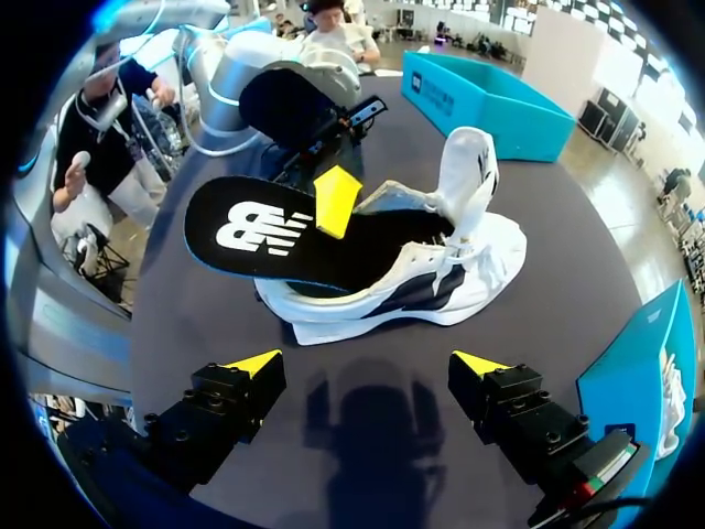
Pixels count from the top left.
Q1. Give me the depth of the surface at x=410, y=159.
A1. 36.3 cm.

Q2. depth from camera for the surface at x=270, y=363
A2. About 8.7 cm from the camera.

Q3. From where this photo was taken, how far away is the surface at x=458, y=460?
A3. Somewhere near 16.6 cm.

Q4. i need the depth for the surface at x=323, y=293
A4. About 17.0 cm from the camera.

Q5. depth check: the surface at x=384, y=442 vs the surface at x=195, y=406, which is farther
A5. It would be the surface at x=384, y=442.

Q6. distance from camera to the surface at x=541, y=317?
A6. Estimated at 23.2 cm.

